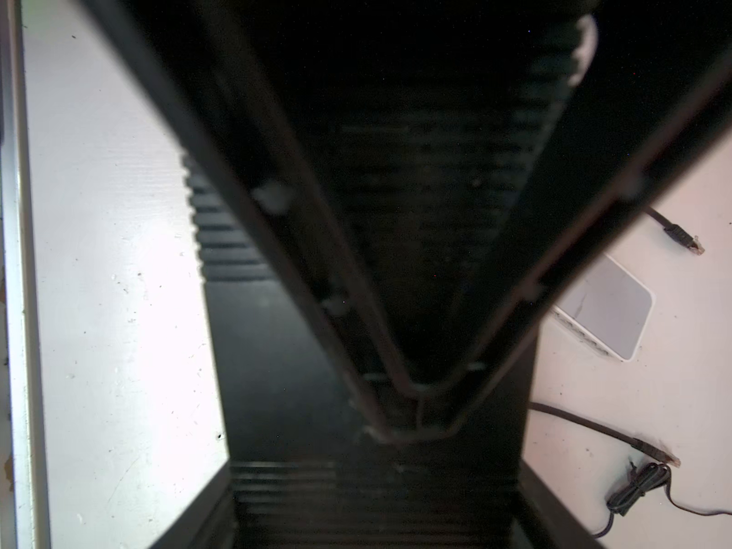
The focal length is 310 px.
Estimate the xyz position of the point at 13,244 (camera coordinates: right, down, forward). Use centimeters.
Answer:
(-23.0, -1.9, 20.3)

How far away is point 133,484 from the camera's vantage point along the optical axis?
0.672ft

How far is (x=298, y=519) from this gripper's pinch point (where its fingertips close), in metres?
0.03

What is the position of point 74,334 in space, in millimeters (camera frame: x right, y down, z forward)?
(-193, 37, 206)

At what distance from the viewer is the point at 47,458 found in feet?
0.65

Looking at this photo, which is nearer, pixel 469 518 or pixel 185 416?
pixel 469 518

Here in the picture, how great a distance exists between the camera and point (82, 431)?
0.20 meters

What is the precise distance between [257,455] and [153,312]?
195 millimetres

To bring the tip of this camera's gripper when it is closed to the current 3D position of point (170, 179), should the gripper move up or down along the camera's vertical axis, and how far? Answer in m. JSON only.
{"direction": "up", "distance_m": 0.115}

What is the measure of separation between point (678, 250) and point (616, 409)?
17.2 centimetres

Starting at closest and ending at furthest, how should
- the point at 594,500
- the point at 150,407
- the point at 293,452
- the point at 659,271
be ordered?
1. the point at 293,452
2. the point at 150,407
3. the point at 594,500
4. the point at 659,271

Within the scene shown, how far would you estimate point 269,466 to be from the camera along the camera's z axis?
2.60 inches

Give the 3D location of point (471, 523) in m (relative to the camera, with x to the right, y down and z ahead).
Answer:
(0.023, 0.051, 0.067)

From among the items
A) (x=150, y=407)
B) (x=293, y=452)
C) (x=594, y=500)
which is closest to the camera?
(x=293, y=452)

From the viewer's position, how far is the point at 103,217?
0.705 ft

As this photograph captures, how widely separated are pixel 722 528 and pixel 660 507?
7.9cm

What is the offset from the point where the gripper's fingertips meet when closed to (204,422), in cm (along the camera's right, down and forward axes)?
(-11.2, 4.6, 12.2)

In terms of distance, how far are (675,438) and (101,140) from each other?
549 millimetres

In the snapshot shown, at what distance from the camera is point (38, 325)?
20.2cm

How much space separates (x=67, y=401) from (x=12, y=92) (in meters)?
0.20

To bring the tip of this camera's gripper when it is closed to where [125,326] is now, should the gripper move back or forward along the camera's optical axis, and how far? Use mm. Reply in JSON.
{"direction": "forward", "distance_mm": 117}

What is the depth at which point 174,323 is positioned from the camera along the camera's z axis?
21.8 centimetres

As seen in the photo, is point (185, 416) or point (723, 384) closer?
point (185, 416)

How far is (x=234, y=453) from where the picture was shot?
0.216 feet

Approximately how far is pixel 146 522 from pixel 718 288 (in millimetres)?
554

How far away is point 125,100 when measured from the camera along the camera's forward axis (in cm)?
22.4

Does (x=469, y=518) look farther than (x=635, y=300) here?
No
